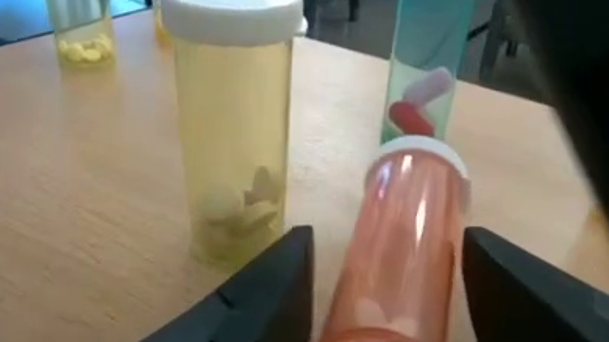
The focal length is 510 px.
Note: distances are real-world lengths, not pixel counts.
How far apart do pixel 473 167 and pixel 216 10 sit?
10.5 cm

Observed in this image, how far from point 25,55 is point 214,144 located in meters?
0.15

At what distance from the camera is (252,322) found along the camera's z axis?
0.07 meters

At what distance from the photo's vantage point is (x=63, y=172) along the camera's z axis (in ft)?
0.48

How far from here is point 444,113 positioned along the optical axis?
0.16 meters

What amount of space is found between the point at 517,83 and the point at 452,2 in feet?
9.30

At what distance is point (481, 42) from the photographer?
3.20 meters

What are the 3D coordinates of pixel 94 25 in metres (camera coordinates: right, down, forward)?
(-0.084, -0.059, 0.211)

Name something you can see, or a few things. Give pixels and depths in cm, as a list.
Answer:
- orange bottle (392, 266): 9.0 cm

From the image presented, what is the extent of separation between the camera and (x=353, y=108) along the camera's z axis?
0.627 ft

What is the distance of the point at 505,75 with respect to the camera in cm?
277.1

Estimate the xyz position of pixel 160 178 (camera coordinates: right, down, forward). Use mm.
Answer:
(-40, 2, 145)

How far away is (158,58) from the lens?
218 millimetres

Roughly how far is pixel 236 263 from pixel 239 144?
30 mm

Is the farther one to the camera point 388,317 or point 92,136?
point 92,136

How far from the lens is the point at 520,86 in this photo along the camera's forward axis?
2662 mm

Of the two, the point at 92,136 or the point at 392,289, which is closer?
the point at 392,289

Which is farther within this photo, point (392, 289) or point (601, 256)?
point (601, 256)
